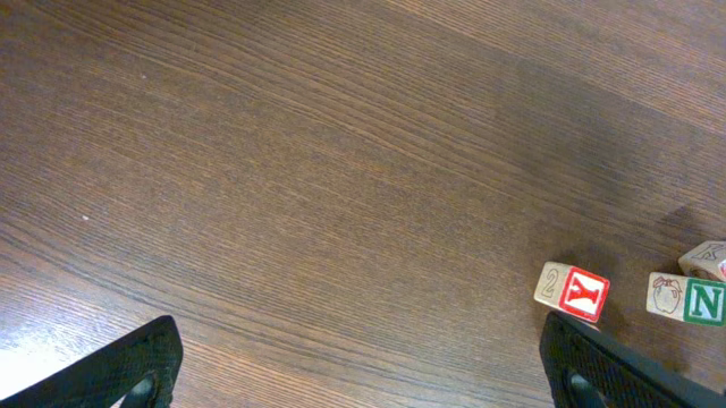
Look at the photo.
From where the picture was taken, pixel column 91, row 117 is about 0.260 meters away.
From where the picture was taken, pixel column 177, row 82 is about 0.266 meters away.
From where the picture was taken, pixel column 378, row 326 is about 0.263 meters away.
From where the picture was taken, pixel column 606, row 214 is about 0.280 meters away.
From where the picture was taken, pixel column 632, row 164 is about 0.284 meters away.
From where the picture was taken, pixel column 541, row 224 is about 0.276 meters away.
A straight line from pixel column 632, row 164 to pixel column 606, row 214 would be 0.045 meters long.
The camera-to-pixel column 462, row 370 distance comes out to 0.265 meters.
